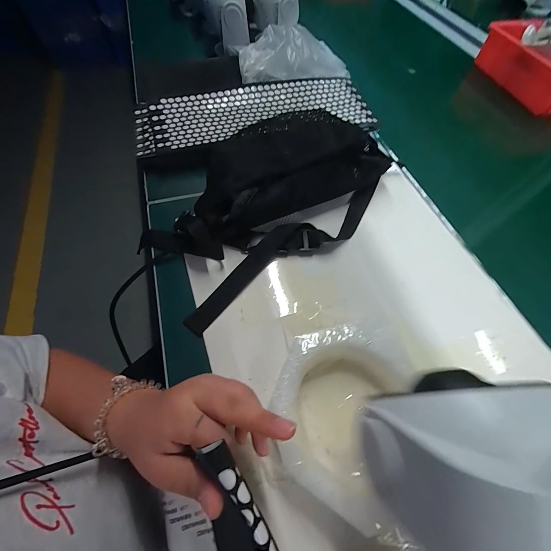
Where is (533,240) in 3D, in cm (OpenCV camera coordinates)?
(74.0, -10.0, 77.5)

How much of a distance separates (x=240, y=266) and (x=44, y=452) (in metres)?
0.230

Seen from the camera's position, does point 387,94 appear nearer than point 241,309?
No

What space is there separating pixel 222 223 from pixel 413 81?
6.157 ft

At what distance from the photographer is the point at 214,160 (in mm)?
388

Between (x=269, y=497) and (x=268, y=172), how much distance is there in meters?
0.331

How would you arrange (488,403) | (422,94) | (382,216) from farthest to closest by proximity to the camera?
(422,94)
(382,216)
(488,403)

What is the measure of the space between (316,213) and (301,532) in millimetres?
334

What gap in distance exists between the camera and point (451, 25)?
125.3 centimetres

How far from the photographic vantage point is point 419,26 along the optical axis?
4.391 ft

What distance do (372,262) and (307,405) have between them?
0.613 ft

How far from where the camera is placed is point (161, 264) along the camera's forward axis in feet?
1.085

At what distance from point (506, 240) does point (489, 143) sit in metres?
0.289

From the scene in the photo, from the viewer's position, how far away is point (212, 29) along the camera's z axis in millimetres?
689

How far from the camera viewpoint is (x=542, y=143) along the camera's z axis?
63.3 cm

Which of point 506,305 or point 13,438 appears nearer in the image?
point 13,438

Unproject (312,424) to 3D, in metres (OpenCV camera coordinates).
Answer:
(0.034, 0.136, 0.248)

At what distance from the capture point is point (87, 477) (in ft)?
0.700

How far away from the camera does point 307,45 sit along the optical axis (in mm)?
476

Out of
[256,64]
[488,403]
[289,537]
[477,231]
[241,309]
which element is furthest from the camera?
[477,231]

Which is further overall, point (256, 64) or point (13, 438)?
point (256, 64)

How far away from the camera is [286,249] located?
0.334m

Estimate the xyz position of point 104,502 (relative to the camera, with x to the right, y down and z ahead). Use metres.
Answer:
(-0.132, 0.175, 0.209)
